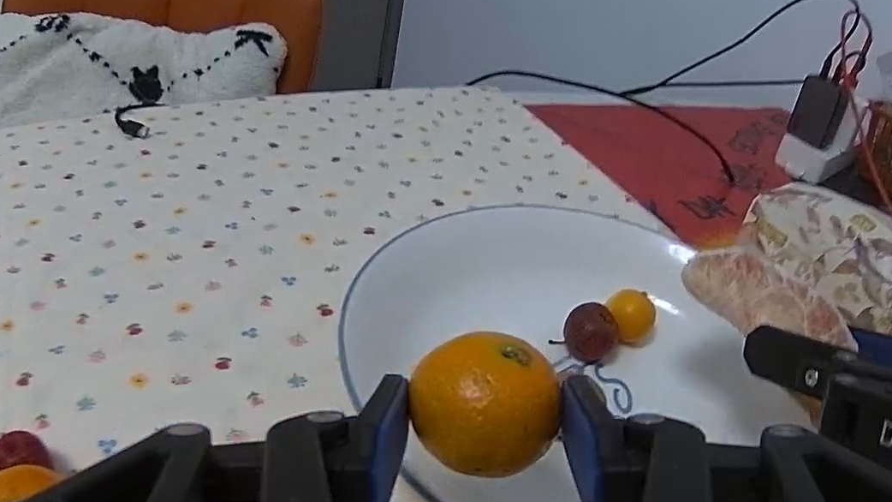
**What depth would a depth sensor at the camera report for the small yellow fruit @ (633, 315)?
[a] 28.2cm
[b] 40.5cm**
a

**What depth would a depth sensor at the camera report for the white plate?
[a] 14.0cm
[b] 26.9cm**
b

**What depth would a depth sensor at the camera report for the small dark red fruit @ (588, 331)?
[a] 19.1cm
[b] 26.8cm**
b

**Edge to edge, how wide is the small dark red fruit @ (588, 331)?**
2.4cm

